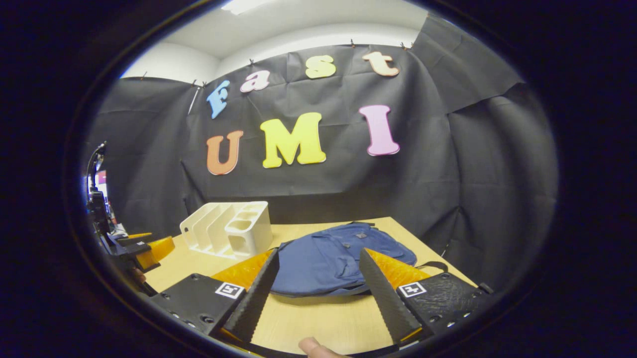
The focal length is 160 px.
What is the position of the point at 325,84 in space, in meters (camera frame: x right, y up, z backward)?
(0.057, 0.726, -0.747)

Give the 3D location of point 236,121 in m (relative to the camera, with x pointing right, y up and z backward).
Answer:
(-0.510, 0.540, -0.872)

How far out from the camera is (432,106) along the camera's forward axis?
569mm

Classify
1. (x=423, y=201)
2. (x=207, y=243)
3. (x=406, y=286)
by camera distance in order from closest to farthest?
(x=406, y=286), (x=207, y=243), (x=423, y=201)

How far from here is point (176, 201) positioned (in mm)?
971

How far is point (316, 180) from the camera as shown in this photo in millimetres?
800

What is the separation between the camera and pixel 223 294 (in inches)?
2.19

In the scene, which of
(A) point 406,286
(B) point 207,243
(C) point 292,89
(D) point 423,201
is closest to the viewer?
(A) point 406,286

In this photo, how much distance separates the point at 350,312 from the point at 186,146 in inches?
58.19

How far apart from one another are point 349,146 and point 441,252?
872 mm

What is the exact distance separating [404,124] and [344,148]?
1.164 ft

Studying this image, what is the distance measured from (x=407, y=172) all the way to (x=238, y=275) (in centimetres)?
82.6

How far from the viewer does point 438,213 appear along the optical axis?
67.4 cm

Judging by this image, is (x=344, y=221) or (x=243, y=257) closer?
(x=243, y=257)

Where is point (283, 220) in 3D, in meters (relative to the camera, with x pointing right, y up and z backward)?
(-0.172, -0.158, -0.874)

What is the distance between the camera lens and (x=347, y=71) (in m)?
0.708

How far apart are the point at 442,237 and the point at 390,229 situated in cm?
39.7

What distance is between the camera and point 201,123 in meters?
0.928

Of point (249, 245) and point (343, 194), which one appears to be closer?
point (249, 245)

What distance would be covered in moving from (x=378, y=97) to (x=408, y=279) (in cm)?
92.3

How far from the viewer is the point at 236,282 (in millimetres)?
76

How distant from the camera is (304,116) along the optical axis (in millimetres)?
781
